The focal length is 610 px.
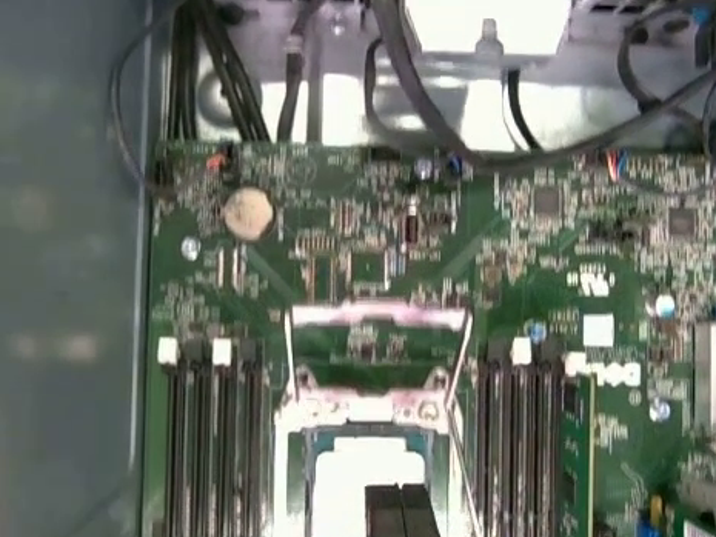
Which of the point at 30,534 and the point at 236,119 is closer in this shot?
the point at 30,534

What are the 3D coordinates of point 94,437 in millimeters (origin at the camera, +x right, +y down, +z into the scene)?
(-88, 57, 205)

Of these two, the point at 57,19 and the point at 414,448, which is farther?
the point at 414,448

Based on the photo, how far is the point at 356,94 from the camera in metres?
0.266

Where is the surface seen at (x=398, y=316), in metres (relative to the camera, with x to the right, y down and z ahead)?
(0.016, 0.019, 0.249)

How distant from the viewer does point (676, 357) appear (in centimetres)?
25.2

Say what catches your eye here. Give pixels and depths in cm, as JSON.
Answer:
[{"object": "motherboard", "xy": [337, 242], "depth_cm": 25.1}, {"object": "round coin cell battery", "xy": [247, 210], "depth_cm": 24.4}]

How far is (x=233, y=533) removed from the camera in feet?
0.801

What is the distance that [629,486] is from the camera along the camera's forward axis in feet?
0.823

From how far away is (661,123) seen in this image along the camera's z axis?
26.6 cm

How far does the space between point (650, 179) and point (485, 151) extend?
0.232 feet

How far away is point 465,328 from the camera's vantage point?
0.246 m

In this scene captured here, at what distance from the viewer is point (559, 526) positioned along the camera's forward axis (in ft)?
0.792

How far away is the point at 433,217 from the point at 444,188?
1.3 centimetres

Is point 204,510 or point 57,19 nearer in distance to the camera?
point 57,19

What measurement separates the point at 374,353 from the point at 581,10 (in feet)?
0.561

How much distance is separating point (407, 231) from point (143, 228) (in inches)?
4.12

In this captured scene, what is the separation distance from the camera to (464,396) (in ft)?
0.816
